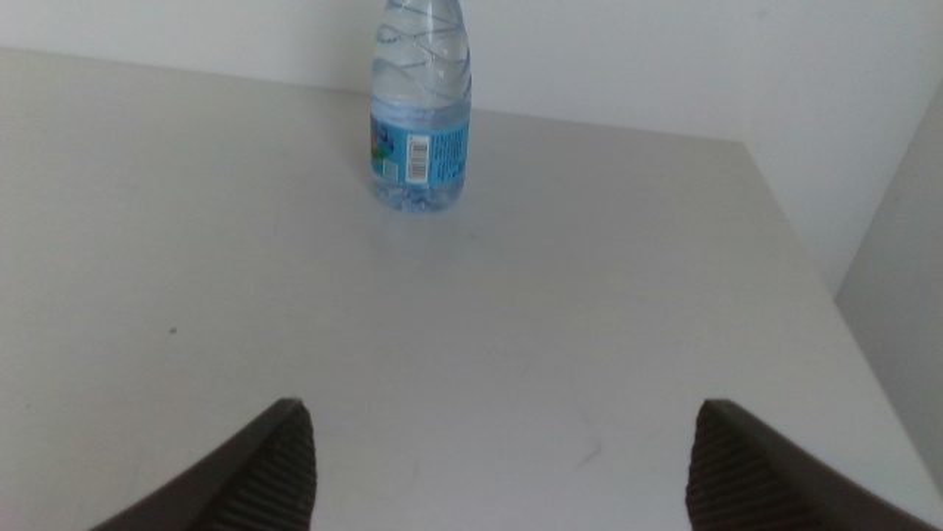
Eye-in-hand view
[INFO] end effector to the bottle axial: 31.1 centimeters.
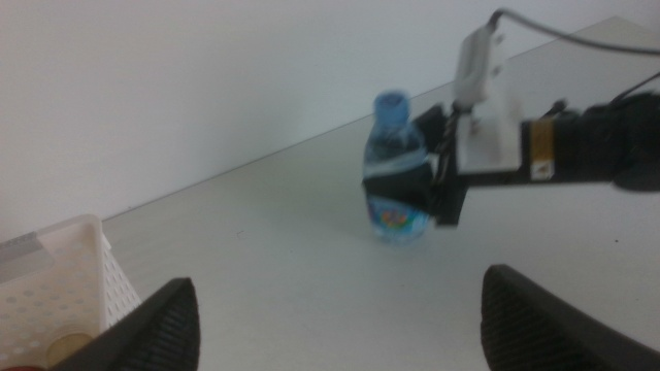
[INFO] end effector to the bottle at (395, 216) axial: 30.9 centimeters.
